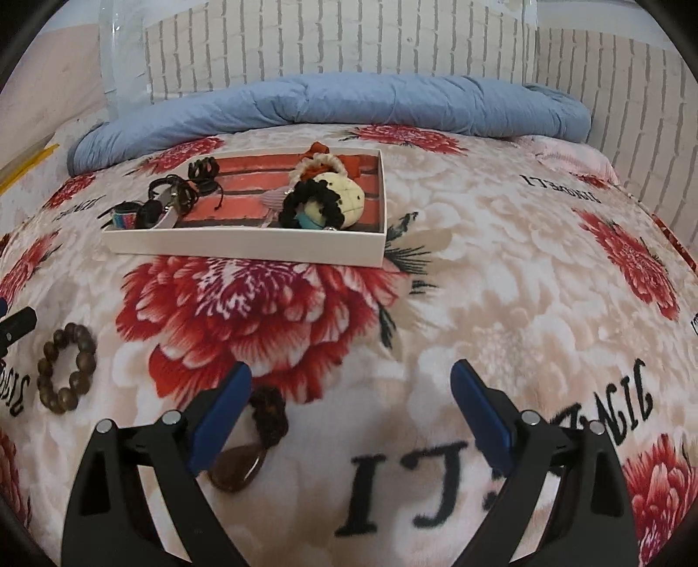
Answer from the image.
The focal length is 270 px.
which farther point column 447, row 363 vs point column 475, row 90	point column 475, row 90
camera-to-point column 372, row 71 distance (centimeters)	85.3
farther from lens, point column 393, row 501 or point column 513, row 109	point column 513, row 109
